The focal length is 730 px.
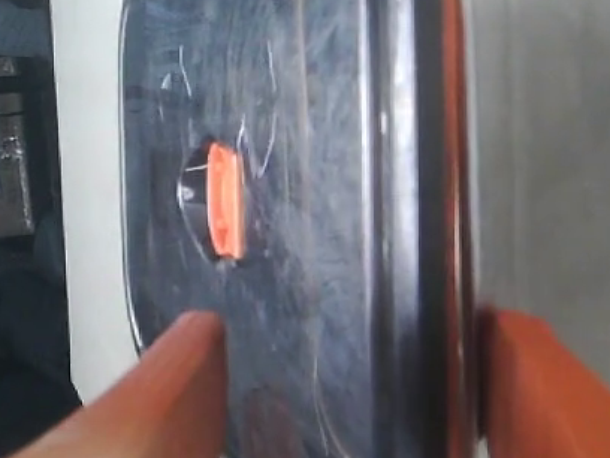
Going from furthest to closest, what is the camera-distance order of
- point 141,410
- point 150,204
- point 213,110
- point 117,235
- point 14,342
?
point 14,342
point 117,235
point 150,204
point 213,110
point 141,410

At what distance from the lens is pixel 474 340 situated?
0.117 m

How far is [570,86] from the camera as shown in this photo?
5.52 inches

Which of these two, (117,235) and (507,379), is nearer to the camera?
(507,379)

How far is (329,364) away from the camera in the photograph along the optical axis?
135 millimetres

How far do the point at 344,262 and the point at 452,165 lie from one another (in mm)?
27

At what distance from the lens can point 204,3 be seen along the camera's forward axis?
17.4 cm

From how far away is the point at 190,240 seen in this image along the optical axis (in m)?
0.194

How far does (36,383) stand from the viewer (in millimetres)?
1055

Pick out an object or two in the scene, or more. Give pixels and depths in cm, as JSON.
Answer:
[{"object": "shiny steel lunch box", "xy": [553, 113], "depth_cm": 13.7}]

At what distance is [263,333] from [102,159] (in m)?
0.560

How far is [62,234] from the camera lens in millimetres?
1008

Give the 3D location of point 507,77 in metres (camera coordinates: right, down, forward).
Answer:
(0.036, -0.027, 0.127)

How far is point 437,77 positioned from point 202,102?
83 millimetres

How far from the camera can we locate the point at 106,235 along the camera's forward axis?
2.282 feet

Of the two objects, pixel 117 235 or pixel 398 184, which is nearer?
pixel 398 184

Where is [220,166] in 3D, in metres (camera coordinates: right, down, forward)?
(-0.020, -0.015, 0.173)
